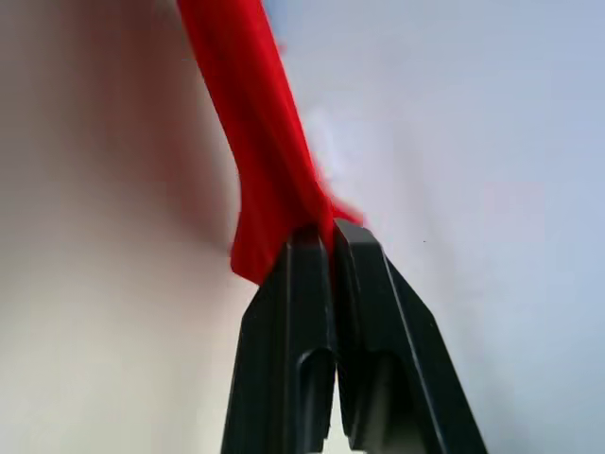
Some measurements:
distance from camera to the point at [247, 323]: 64 mm
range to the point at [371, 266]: 69 mm
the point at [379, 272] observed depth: 68 mm
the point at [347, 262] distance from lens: 70 mm
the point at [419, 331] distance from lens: 61 mm
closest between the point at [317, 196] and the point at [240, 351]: the point at [240, 351]
